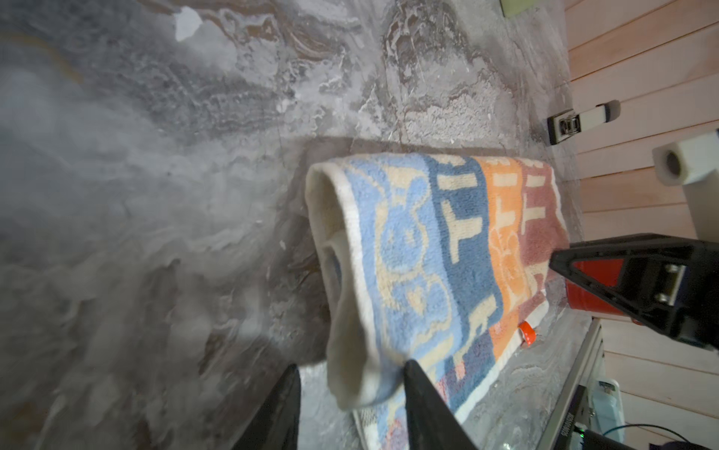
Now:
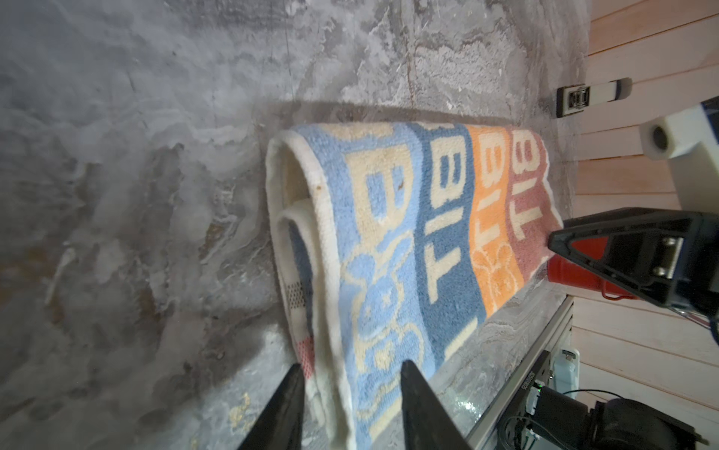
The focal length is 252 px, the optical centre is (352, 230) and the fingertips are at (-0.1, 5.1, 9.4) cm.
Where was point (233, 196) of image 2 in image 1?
[232, 299]
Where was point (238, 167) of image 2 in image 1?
[237, 269]
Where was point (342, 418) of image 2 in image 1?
out of view
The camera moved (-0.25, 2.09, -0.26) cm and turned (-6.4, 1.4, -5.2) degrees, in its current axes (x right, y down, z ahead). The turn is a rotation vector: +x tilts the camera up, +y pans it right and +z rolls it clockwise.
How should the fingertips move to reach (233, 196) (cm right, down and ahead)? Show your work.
Match in image 1: (232, 299)
Lens distortion: small, but non-square pixels can throw off triangulation
Estimated depth ≈ 9.5 cm
Right of the camera = (x - centre x) × depth / focal length = (233 - 352) × 9.5 / 252 = -4.5 cm
Down from the camera = (y - centre y) × depth / focal length = (196 - 230) × 9.5 / 252 = -1.3 cm
From the fingertips = (right, down, depth) - fingertips = (-4.5, -1.3, 9.5) - (-0.1, 5.1, 9.4) = (-4.4, -6.4, 0.1) cm
Would the fingertips close on that exact spot? no
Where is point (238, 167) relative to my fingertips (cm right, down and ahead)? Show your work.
Match in image 1: (237, 269)
Lens distortion: small, but non-square pixels can throw off triangulation
Estimated depth ≈ 9.5 cm
Right of the camera ≈ -4.3 cm
Down from the camera ≈ -2.2 cm
From the fingertips = (right, down, depth) - fingertips = (-4.3, -2.2, 9.5) - (-0.1, 5.1, 9.4) = (-4.2, -7.3, 0.1) cm
Would the fingertips close on that exact spot? no
